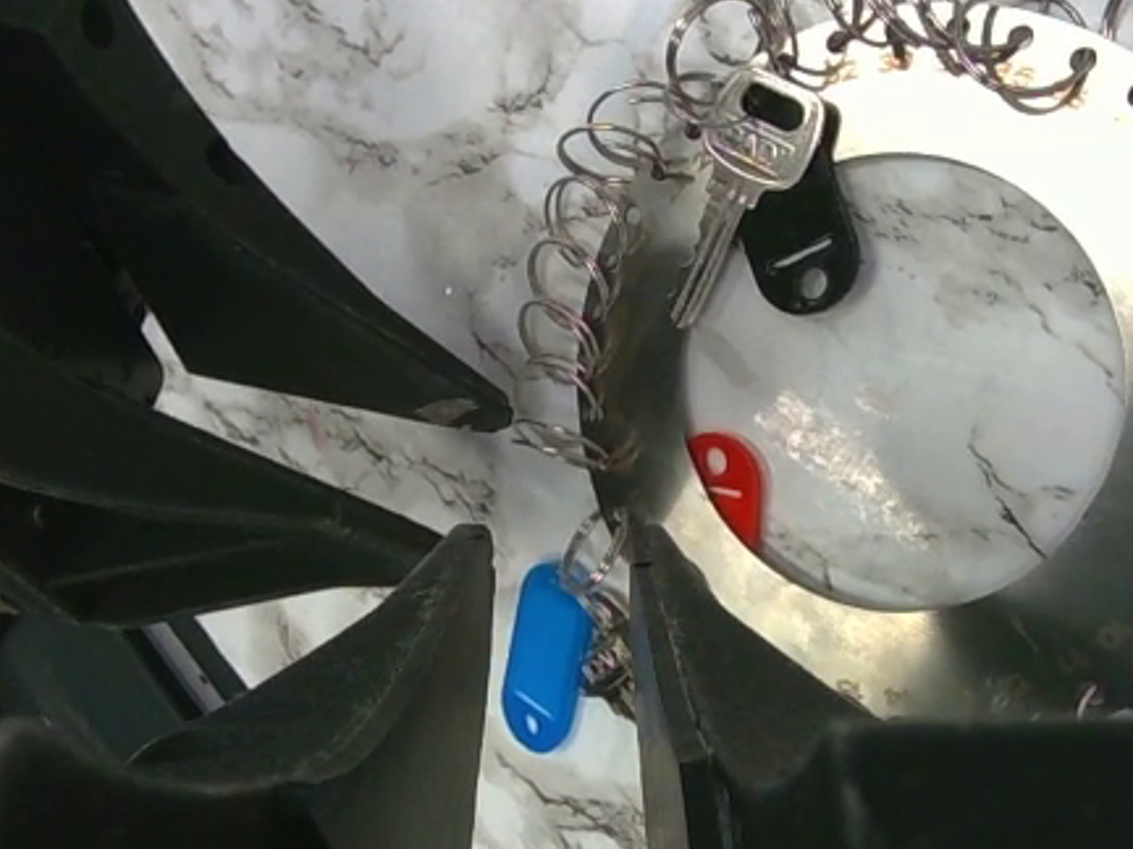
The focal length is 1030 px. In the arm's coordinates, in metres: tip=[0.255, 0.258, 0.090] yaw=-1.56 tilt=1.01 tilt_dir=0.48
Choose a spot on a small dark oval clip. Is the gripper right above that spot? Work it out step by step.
Small dark oval clip: pixel (798, 237)
Going straight down, the gripper lands at: (791, 501)
Error right in the image ≈ 0.006 m
Error up in the image ≈ 0.052 m
Image right, in the arm's axes = (cos(yaw), sin(yaw)) = (cos(-1.56), sin(-1.56)) = (0.011, -1.000)
Image up, in the arm's axes = (-sin(yaw), cos(yaw)) = (1.000, 0.011)
Move = error right * image right + error up * image up = 0.006 * (0.011, -1.000) + 0.052 * (1.000, 0.011) = (0.052, -0.005) m
Target = tip + move = (0.255, 0.258) + (0.052, -0.005) = (0.307, 0.253) m
Length of the move = sqrt(0.052^2 + (-0.005)^2) = 0.052 m
Lined up (within 0.02 m)? 0.052 >= 0.02, so no
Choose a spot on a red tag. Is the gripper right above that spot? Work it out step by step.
Red tag: pixel (730, 470)
Going straight down, the gripper lands at: (791, 501)
Error right in the image ≈ -0.014 m
Error up in the image ≈ 0.006 m
Image right, in the arm's axes = (cos(yaw), sin(yaw)) = (cos(-1.56), sin(-1.56)) = (0.011, -1.000)
Image up, in the arm's axes = (-sin(yaw), cos(yaw)) = (1.000, 0.011)
Move = error right * image right + error up * image up = -0.014 * (0.011, -1.000) + 0.006 * (1.000, 0.011) = (0.006, 0.014) m
Target = tip + move = (0.255, 0.258) + (0.006, 0.014) = (0.261, 0.272) m
Length of the move = sqrt(0.006^2 + 0.014^2) = 0.015 m
Lined up (within 0.02 m)? 0.015 < 0.02, so yes
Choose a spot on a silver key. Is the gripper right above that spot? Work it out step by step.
Silver key: pixel (759, 155)
Going straight down, the gripper lands at: (791, 501)
Error right in the image ≈ -0.002 m
Error up in the image ≈ 0.069 m
Image right, in the arm's axes = (cos(yaw), sin(yaw)) = (cos(-1.56), sin(-1.56)) = (0.011, -1.000)
Image up, in the arm's axes = (-sin(yaw), cos(yaw)) = (1.000, 0.011)
Move = error right * image right + error up * image up = -0.002 * (0.011, -1.000) + 0.069 * (1.000, 0.011) = (0.069, 0.003) m
Target = tip + move = (0.255, 0.258) + (0.069, 0.003) = (0.324, 0.261) m
Length of the move = sqrt(0.069^2 + 0.003^2) = 0.069 m
Lined up (within 0.02 m)? 0.069 >= 0.02, so no
